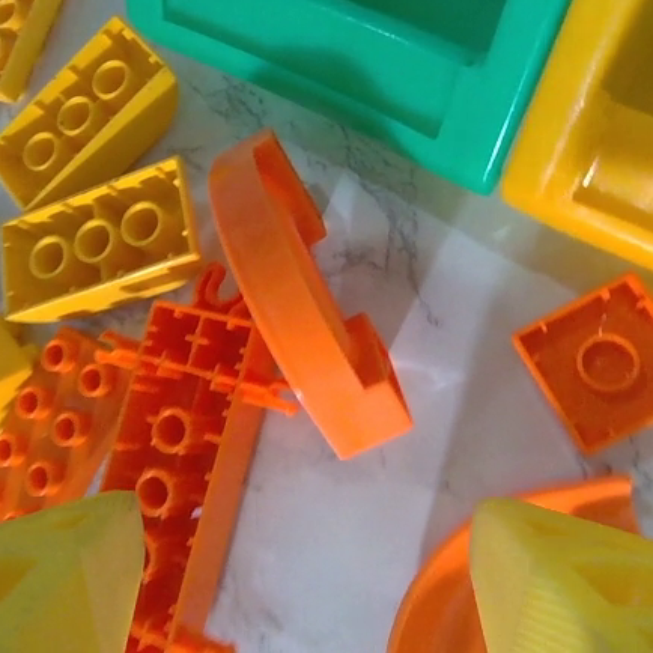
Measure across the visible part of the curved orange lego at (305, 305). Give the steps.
Physical size ≈ 8.1 cm
Opposite edges: (229, 150), (375, 446)
Size in pixels = sqrt((375 - 229)^2 + (446 - 150)^2) = 330 px
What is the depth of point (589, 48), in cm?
10.4
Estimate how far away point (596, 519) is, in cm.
12.8
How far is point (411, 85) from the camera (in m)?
0.13
